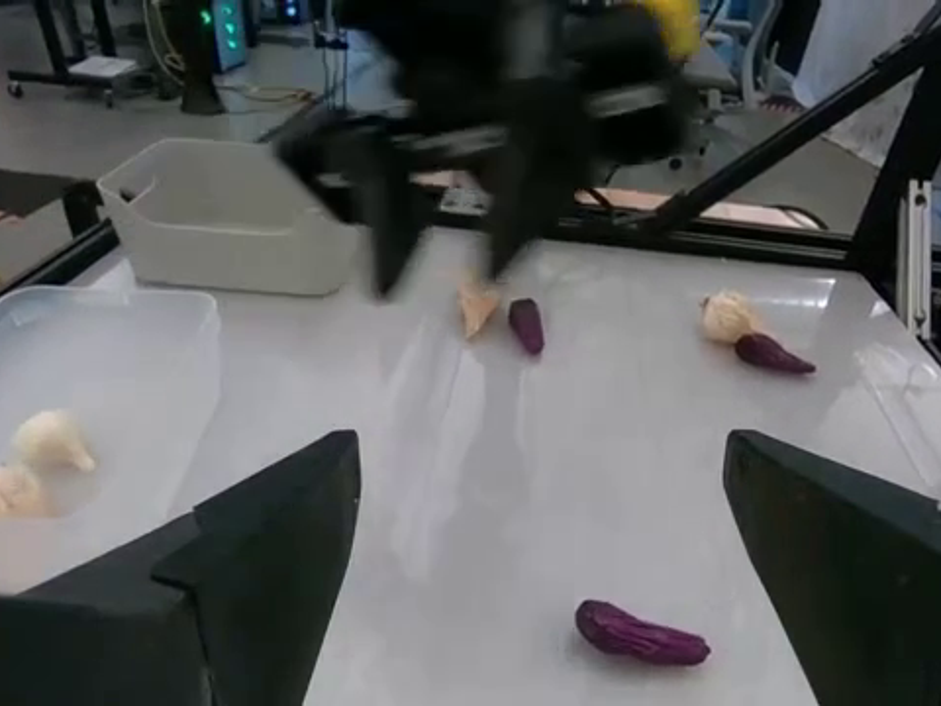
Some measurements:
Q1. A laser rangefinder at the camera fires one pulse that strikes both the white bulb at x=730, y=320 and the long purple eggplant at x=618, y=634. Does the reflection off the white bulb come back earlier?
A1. no

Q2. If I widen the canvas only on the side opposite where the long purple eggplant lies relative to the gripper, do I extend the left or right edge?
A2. left

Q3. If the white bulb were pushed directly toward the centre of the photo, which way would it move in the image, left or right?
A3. left

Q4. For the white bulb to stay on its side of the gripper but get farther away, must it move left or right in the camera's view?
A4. right

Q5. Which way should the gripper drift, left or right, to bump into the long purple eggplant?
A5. right

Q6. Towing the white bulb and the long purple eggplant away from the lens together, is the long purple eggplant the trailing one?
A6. yes

